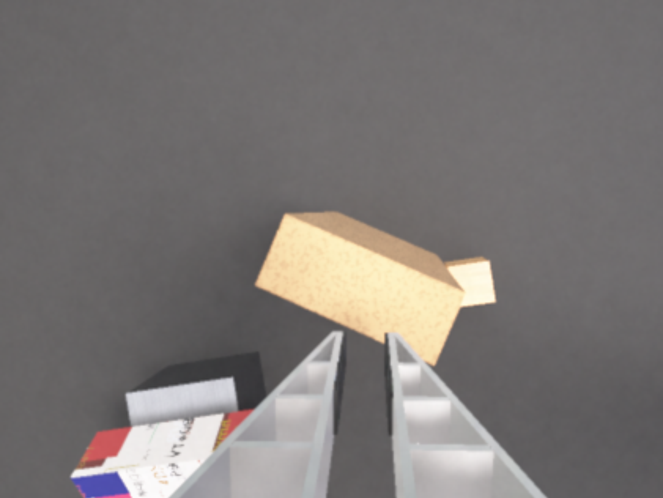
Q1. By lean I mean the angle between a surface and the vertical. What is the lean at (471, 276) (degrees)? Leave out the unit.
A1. 90

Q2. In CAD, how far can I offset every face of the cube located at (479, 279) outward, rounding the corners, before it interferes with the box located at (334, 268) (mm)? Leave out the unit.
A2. 7

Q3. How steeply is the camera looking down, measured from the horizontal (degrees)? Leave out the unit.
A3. 80

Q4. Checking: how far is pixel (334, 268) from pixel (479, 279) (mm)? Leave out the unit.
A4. 151

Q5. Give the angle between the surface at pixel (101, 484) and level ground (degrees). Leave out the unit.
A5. 25

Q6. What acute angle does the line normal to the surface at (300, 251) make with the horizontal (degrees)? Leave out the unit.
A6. 90

